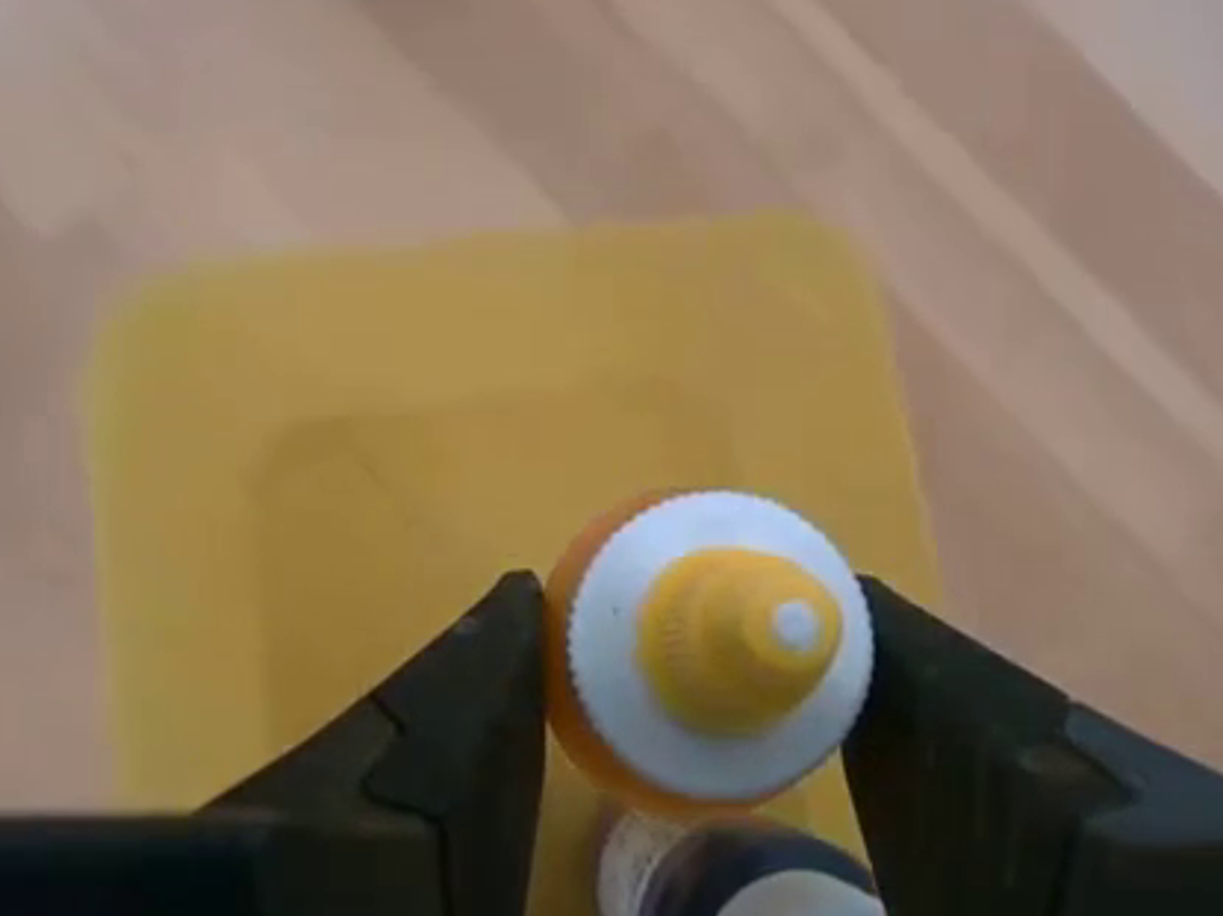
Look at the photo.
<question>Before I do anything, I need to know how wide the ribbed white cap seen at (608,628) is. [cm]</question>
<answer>3 cm</answer>
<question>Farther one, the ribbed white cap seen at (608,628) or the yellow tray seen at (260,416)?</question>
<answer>the yellow tray</answer>
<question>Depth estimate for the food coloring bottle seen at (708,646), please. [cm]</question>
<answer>8 cm</answer>
